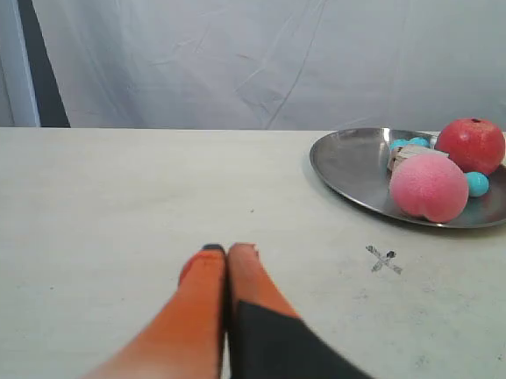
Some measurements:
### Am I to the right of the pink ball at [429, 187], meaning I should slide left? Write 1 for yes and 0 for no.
0

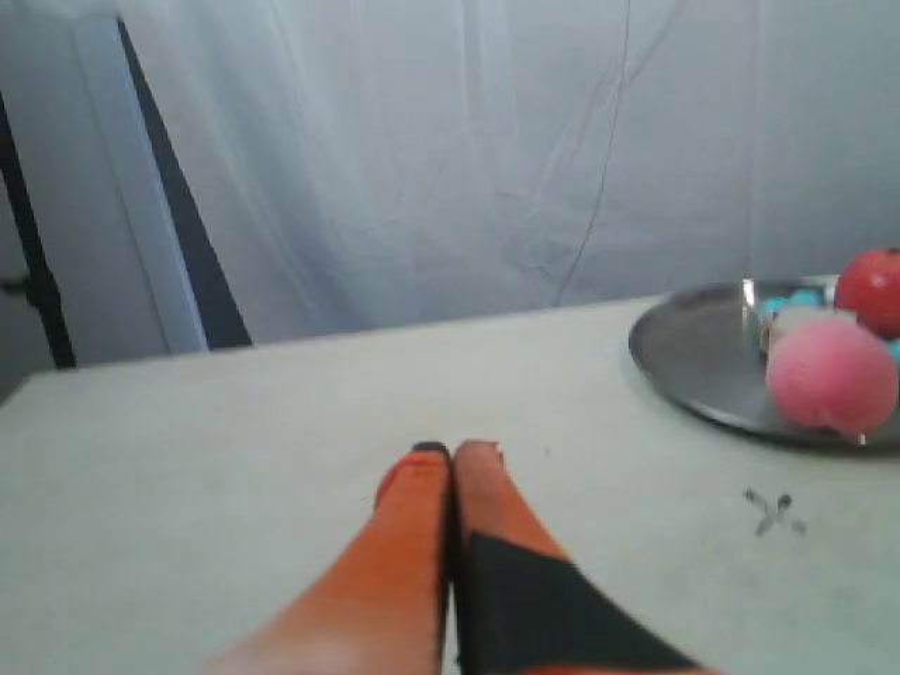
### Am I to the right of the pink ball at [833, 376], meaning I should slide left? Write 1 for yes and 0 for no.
0

